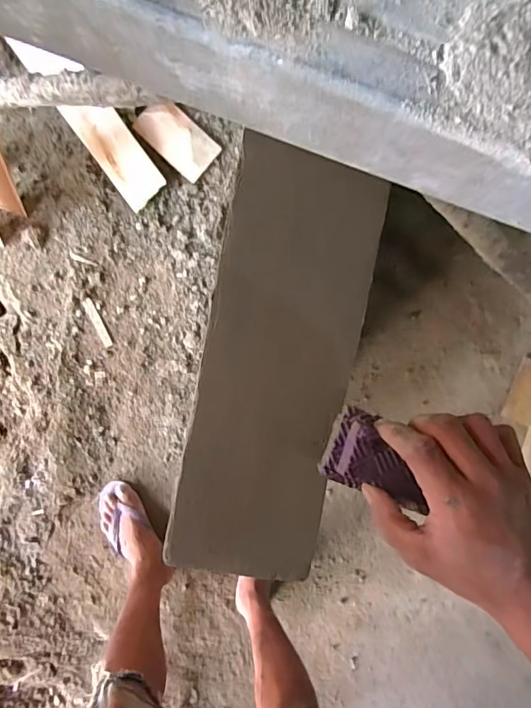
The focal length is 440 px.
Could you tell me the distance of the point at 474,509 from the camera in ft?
0.89

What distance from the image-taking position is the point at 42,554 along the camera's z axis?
0.98m

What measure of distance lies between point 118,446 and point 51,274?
0.43 metres

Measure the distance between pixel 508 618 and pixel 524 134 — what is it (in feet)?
0.93

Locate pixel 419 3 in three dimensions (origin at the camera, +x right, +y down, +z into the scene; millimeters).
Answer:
(39, -89, 125)

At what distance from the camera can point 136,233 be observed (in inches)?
40.94

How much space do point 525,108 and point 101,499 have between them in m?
1.06

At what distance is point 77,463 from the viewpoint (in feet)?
3.30

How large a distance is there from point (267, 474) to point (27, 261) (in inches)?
35.61

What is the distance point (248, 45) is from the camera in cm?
11.9

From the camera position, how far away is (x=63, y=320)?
3.371 ft

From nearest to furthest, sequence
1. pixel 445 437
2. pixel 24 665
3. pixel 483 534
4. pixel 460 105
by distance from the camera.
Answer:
pixel 460 105 < pixel 483 534 < pixel 445 437 < pixel 24 665

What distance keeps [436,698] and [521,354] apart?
0.93m

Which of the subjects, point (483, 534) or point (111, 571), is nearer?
point (483, 534)

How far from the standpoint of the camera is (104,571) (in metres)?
0.99

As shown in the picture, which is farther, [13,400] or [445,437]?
[13,400]

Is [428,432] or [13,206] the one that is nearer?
[428,432]

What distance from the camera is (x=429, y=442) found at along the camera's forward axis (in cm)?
29.6

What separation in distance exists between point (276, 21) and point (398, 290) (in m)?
1.05

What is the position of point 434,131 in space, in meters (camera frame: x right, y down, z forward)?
(0.045, -0.059, 0.127)

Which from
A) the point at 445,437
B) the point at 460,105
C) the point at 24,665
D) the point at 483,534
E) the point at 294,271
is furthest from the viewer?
the point at 24,665

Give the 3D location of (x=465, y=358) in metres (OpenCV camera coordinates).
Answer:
(0.504, 0.019, 1.147)

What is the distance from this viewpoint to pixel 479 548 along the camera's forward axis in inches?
10.65
